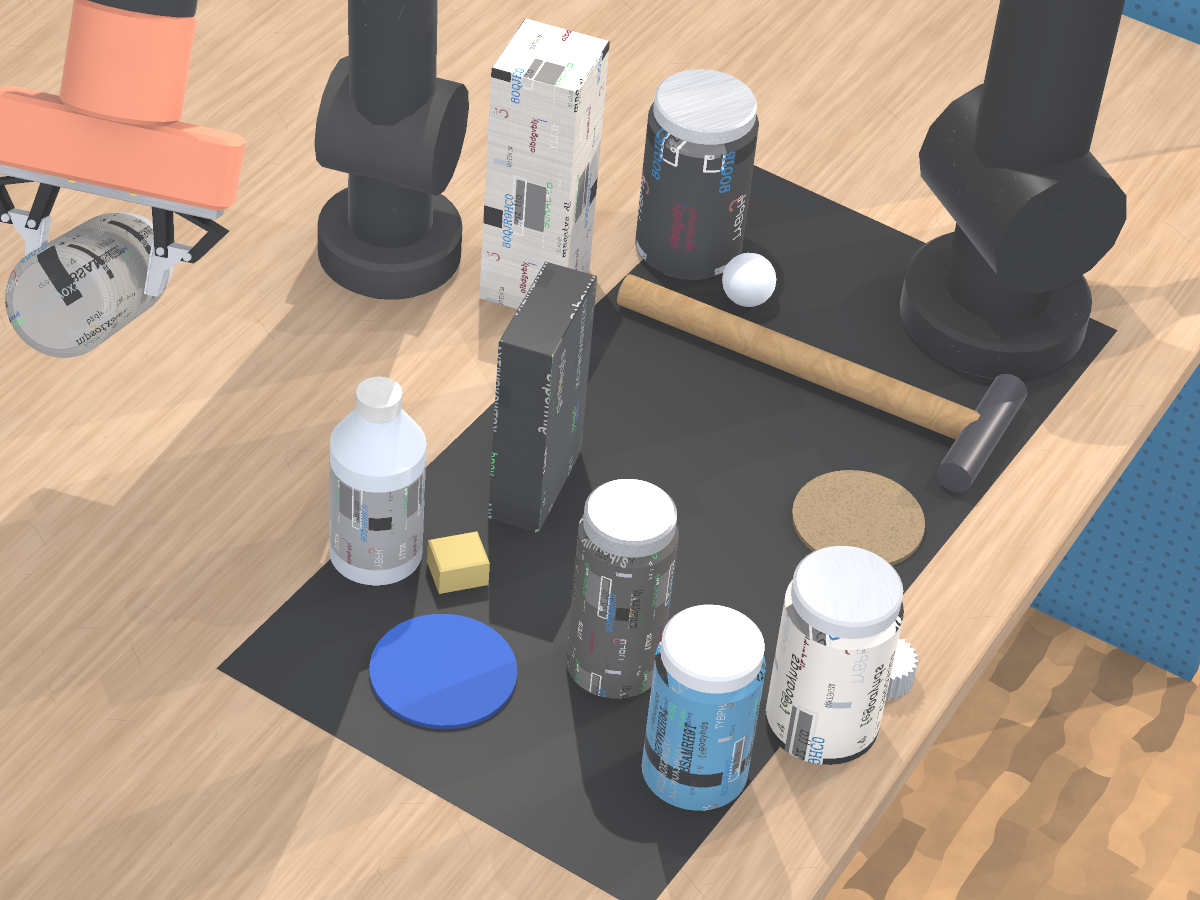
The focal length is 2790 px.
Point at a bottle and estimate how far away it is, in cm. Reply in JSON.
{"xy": [377, 487], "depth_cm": 183.4}
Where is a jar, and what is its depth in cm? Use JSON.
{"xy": [834, 655], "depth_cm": 173.4}
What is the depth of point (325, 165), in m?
2.062
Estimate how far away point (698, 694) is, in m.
1.701
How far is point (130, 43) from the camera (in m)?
1.475
